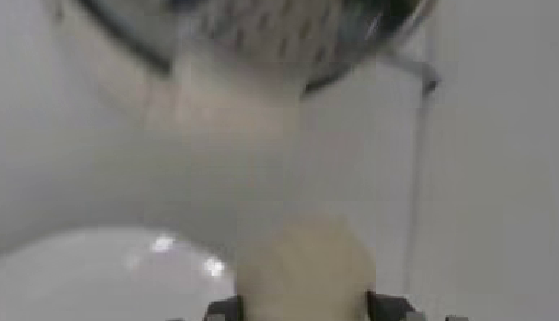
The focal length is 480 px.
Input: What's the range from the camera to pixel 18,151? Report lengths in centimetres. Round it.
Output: 41
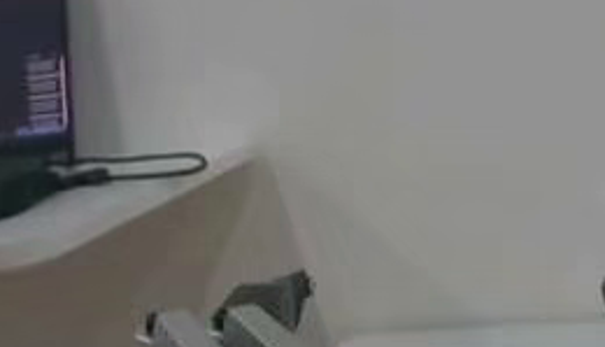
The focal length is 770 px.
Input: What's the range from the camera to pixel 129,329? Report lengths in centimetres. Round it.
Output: 89
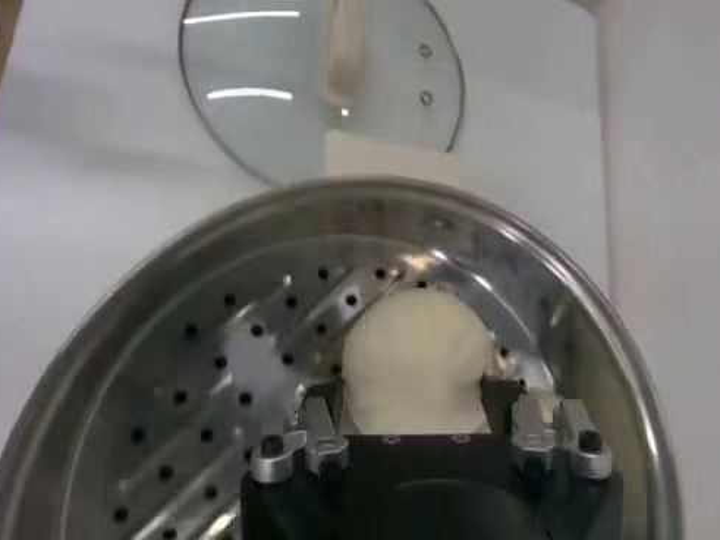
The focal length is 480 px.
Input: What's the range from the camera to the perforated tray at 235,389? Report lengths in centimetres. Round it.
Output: 26
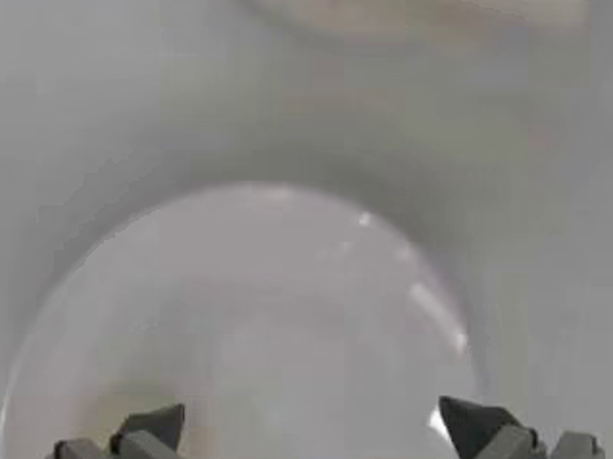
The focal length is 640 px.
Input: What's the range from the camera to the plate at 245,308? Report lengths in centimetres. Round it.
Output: 41
